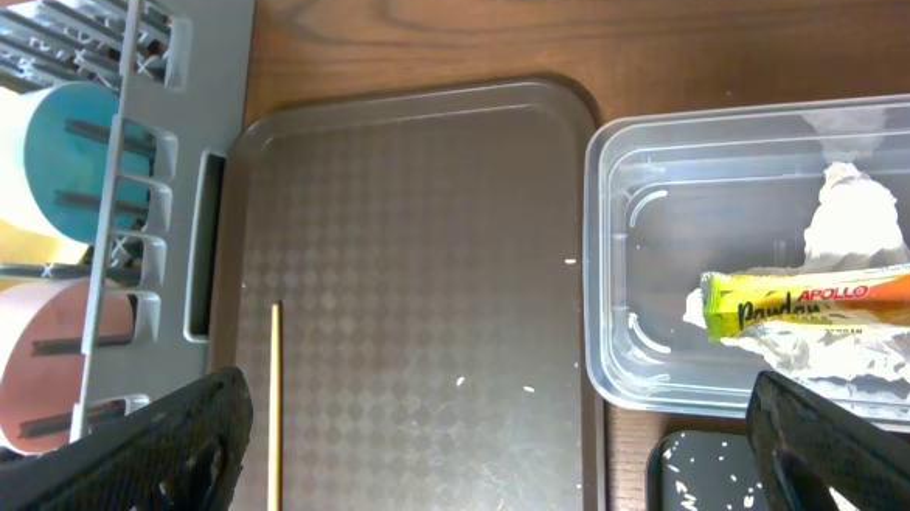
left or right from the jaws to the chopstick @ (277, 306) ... left
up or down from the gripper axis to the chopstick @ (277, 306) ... down
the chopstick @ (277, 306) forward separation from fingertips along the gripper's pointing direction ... 26 centimeters
